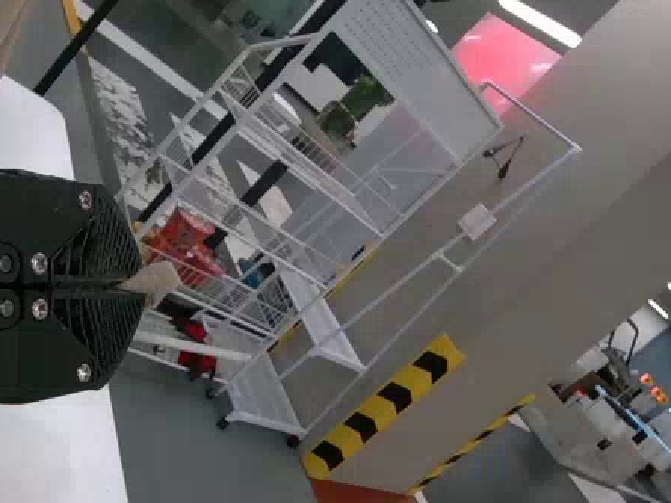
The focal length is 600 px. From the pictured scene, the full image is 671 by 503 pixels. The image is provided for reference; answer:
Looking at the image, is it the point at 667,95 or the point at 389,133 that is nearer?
the point at 667,95

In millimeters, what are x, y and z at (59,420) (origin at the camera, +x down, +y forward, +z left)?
(158, 547, 257)

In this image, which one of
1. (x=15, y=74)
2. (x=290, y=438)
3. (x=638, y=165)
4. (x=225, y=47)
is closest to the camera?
(x=638, y=165)

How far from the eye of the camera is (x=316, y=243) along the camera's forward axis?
8.898 feet

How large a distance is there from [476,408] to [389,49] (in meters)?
1.61

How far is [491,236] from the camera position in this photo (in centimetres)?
216.0

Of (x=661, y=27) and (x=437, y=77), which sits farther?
(x=661, y=27)

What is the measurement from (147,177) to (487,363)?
2.19 metres

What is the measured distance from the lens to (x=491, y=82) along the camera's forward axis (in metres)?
2.35

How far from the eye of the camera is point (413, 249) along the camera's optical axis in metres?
2.49

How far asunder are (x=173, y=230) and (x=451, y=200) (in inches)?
46.36

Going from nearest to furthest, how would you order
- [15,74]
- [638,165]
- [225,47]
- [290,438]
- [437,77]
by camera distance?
1. [437,77]
2. [638,165]
3. [290,438]
4. [15,74]
5. [225,47]

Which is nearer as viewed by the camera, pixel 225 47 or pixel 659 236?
pixel 659 236

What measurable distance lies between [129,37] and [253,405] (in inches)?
185.14

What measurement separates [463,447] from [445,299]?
888mm

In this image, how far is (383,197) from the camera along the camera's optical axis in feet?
8.18

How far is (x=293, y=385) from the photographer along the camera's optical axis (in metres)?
2.59

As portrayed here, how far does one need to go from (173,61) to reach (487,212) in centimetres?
499.4

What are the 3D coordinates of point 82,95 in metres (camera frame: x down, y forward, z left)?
(-0.928, 3.602, 1.508)

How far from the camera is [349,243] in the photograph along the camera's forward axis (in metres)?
2.64

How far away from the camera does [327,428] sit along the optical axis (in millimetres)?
2386

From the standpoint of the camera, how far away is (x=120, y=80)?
4.43m

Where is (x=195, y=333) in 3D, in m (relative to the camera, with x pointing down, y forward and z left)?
(0.309, 2.234, 0.525)
